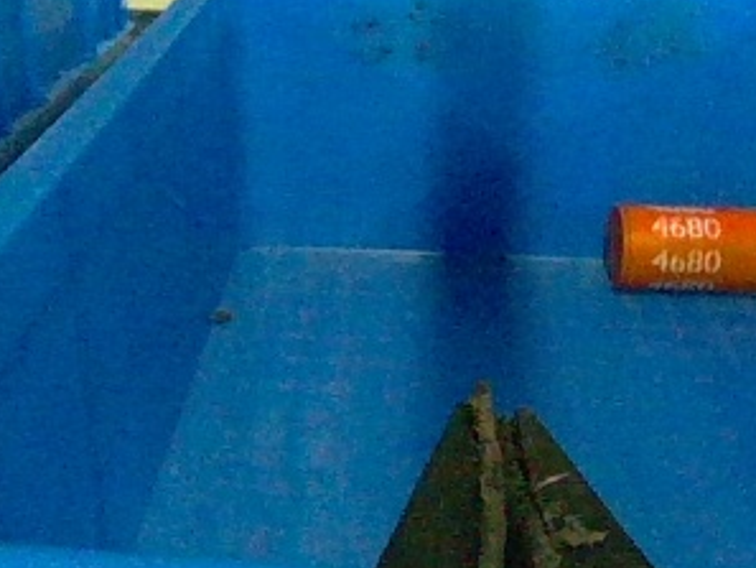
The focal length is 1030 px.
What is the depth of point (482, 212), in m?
0.561
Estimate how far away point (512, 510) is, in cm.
8.4
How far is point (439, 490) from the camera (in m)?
0.085
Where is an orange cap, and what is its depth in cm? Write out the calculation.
Position in the image: (688, 248)
Endpoints: (692, 290), (694, 206)
Apparent span = sqrt((694 - 692)**2 + (290 - 206)**2) = 84 px
Actual span ~ 4.3 cm
Depth = focal length * actual span / apparent span = 1030 * 4.3 / 84 = 52.7 cm
